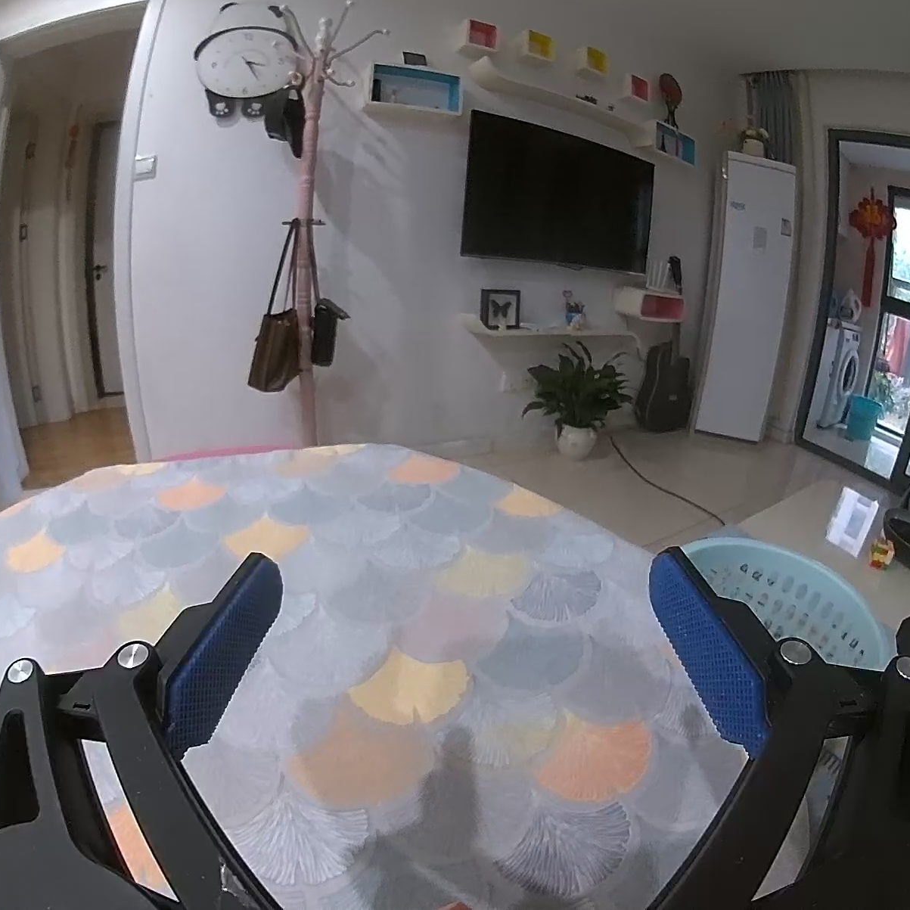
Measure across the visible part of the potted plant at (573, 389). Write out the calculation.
Actual size ~ 38.0 cm
Opposite edges: (542, 364), (606, 416)
Size in pixels = sqrt((606 - 542)**2 + (416 - 364)**2) = 82 px
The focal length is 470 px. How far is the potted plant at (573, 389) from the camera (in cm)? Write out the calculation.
Depth = focal length * actual size / size in pixels = 470 * 38.0 / 82 = 217.8 cm
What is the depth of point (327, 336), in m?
1.467
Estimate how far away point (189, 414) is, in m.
1.558
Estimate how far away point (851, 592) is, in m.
0.343
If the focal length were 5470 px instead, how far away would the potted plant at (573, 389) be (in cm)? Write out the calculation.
Depth = focal length * actual size / size in pixels = 5470 * 38.0 / 82 = 2534.9 cm
